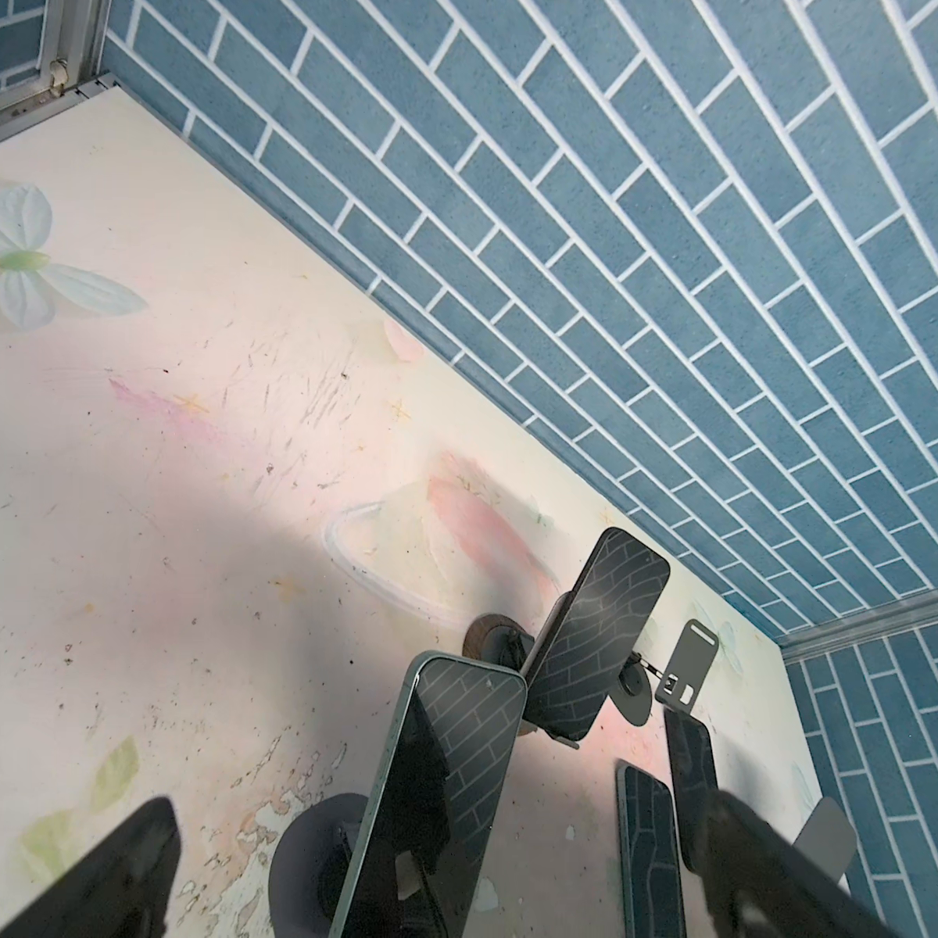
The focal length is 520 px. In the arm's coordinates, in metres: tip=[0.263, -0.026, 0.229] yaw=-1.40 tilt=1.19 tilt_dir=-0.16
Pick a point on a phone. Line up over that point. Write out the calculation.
Phone: pixel (435, 793)
Going straight down, the gripper lands at: (111, 879)
Error right in the image ≈ 0.100 m
Error up in the image ≈ 0.027 m
Image right, in the arm's axes = (cos(yaw), sin(yaw)) = (cos(-1.40), sin(-1.40)) = (0.170, -0.985)
Image up, in the arm's axes = (-sin(yaw), cos(yaw)) = (0.985, 0.170)
Move = error right × image right + error up × image up = 0.100 × (0.170, -0.985) + 0.027 × (0.985, 0.170) = (0.044, -0.094) m
Target = tip + move = (0.263, -0.026) + (0.044, -0.094) = (0.307, -0.120) m
Distance to move = √(0.044² + (-0.094)²) = 0.104 m
Lined up before moving (within 0.02 m)? 0.104 ≥ 0.02, so no
